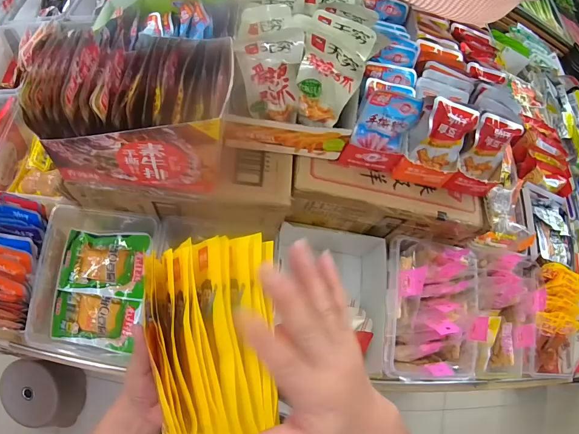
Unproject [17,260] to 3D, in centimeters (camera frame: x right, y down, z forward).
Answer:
(-34.1, 5.0, 37.7)

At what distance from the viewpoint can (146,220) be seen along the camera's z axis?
1.547 ft

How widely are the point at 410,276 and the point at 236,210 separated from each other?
24.5 centimetres

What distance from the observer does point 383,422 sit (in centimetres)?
26.1

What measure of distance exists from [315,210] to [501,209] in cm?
34.7

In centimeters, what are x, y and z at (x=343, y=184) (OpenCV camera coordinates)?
(6.7, -4.0, 45.2)

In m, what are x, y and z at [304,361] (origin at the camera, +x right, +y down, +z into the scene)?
(0.010, 0.084, 0.207)

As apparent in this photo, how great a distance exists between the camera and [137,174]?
1.193 ft

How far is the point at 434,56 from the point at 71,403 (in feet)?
4.090

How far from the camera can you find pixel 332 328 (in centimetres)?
23.3

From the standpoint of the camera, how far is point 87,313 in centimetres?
45.1

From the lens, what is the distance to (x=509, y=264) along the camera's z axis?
1.810 feet

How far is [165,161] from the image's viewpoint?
0.343 m

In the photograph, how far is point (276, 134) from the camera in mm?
411

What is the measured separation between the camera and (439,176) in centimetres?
44.8

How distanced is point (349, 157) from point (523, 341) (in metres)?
0.440
